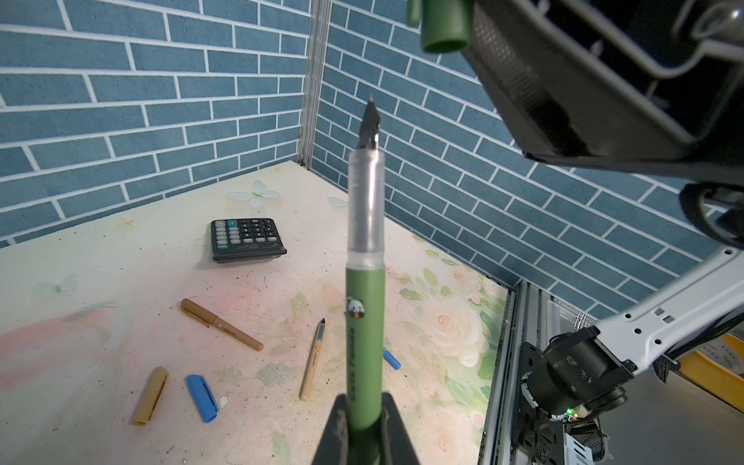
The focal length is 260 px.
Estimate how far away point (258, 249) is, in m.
0.477
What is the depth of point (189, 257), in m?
0.458
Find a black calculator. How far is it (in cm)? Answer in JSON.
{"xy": [244, 239], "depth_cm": 48.9}
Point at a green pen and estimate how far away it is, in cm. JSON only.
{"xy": [365, 265], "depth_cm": 7.1}
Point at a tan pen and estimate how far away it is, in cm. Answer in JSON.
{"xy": [189, 305], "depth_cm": 38.4}
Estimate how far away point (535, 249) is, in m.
0.636
